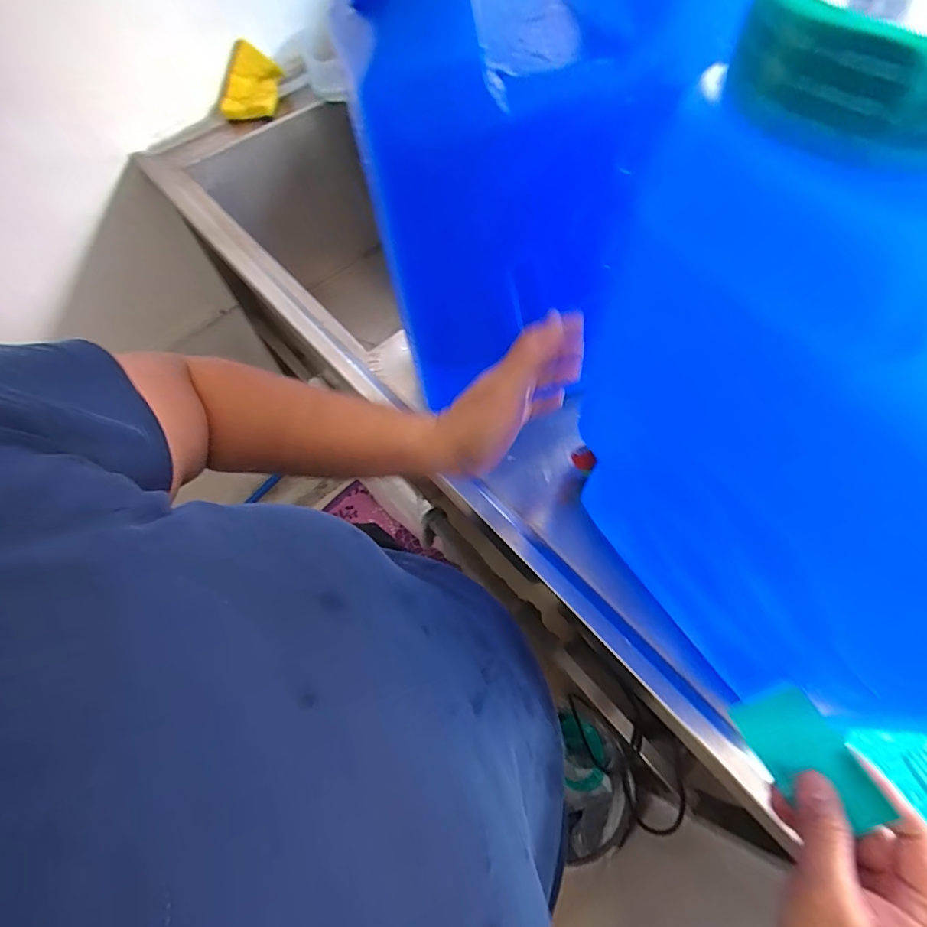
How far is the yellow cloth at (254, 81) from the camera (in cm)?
85.8
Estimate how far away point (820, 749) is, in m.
0.288
